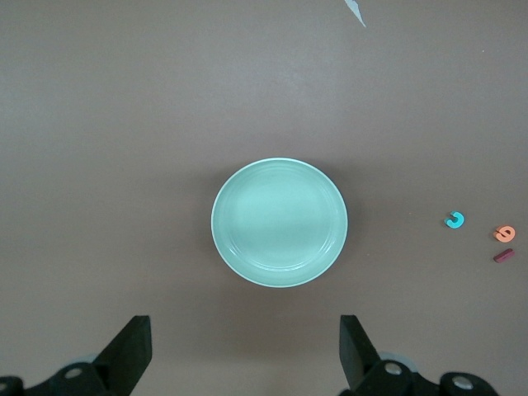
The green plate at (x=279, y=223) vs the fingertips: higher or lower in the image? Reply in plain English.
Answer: In the image, the green plate at (x=279, y=223) appears higher than the fingertips.
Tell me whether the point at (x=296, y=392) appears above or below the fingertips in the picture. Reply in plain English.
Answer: The point at (x=296, y=392) appears below the fingertips in the picture.
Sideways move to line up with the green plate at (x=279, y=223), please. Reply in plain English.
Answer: Around 29 mm to the right.
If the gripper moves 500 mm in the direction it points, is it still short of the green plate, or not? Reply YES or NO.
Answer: NO
